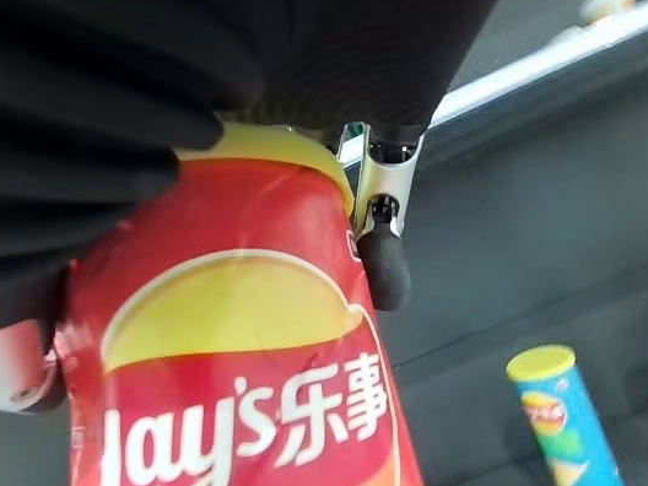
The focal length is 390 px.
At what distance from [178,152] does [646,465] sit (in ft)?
1.976

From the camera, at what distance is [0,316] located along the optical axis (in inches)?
2.50

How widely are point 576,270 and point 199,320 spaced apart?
2.028 feet

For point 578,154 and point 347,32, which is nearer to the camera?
point 347,32

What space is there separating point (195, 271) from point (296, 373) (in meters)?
0.025

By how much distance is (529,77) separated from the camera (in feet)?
0.929

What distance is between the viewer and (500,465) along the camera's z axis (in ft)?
1.688

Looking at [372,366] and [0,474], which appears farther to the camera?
[0,474]

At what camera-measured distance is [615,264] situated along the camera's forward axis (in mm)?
555

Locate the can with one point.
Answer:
(236, 399)

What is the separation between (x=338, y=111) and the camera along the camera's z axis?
0.077m

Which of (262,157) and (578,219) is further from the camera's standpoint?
(578,219)

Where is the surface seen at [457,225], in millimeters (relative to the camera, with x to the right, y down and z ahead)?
(186, -24, 558)

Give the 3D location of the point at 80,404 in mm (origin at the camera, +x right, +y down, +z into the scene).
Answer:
(-45, 30, 68)

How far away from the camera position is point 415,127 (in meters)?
0.090

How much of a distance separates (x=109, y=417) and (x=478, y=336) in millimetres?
588

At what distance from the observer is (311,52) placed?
0.209ft

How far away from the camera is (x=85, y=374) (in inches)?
2.64
